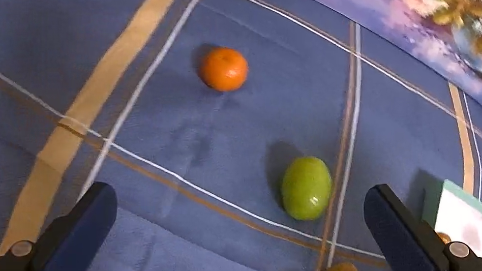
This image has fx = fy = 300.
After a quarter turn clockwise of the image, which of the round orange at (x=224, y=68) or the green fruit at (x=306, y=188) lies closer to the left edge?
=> the green fruit
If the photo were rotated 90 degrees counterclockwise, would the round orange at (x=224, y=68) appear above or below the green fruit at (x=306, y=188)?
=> below
